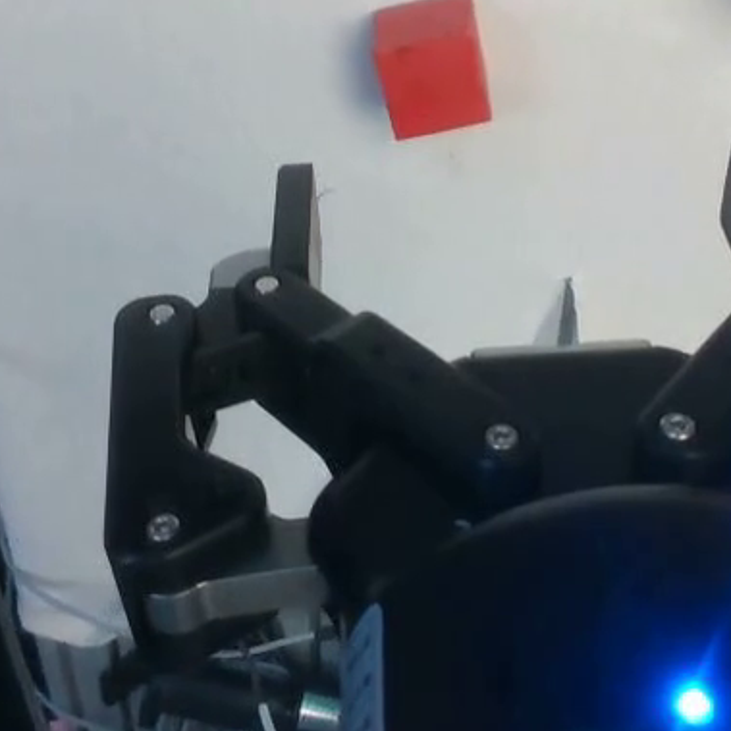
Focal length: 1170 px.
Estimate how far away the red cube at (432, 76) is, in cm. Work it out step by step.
Real span ≈ 6.6 cm
Opposite edges: (416, 1), (444, 131)
Span in pixels = √((444 − 416)² + (131 − 1)²) = 133 px
Distance = focal length × real span / span in pixels = 1170 × 6.6 / 133 = 58.1 cm
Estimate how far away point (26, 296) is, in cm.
71.6
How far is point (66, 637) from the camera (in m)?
0.93
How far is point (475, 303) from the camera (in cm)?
71.4
